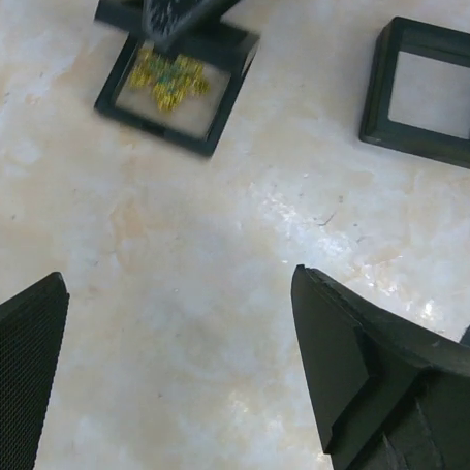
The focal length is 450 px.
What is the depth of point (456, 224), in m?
0.24
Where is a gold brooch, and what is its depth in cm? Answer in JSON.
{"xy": [168, 76], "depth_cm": 25.0}
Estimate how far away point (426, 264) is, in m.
0.24
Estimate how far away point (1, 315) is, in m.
0.10
